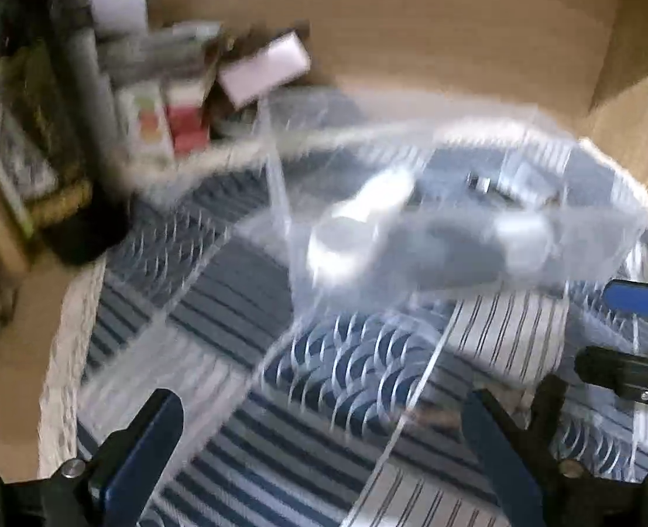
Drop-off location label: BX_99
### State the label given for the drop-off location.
BX_99

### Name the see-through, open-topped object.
A clear plastic bin

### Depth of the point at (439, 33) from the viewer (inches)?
12.6 inches.

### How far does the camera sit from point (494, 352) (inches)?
Maybe 7.1 inches.

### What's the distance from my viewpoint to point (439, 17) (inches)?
12.1 inches or so.

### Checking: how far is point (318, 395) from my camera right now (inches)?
Maybe 6.4 inches.

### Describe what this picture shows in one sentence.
A clear plastic bin holding a few items, including a shiny white one, sits on a blue, grey and white patterned cloth, with black gripper parts at the edges and assorted clutter behind.

